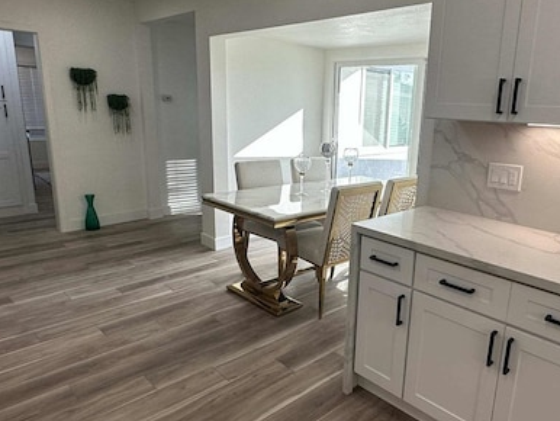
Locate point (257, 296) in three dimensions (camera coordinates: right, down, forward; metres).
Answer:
(-0.15, 0.66, 3.21)

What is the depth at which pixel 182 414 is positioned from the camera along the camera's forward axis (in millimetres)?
2080

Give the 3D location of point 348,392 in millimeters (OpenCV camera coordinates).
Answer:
(368, 947, 2122)

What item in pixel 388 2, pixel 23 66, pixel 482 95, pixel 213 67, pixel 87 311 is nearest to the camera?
pixel 482 95

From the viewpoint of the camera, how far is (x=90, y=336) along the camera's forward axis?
2840 millimetres

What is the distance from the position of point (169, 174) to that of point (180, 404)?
160 inches

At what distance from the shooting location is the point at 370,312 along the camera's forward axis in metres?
1.94

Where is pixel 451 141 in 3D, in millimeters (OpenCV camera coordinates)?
(892, -355, 2033)

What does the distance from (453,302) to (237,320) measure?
68.3 inches

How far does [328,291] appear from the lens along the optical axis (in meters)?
3.41

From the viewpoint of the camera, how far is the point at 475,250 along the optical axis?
5.01ft

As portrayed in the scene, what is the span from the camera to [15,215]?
19.4 feet

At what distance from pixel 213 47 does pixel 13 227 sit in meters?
3.28

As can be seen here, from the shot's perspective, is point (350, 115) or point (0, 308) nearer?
point (0, 308)

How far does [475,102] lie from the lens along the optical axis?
1.68 m

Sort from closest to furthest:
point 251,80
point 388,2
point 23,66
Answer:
point 388,2 → point 251,80 → point 23,66

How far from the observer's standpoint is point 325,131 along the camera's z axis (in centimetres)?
550

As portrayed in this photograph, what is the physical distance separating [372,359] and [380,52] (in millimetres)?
3729

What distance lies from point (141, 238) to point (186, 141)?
5.37ft

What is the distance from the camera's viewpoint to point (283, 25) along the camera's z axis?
323 cm

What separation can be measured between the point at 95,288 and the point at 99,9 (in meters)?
3.15

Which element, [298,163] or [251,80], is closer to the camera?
[298,163]

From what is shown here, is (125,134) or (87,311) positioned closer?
(87,311)
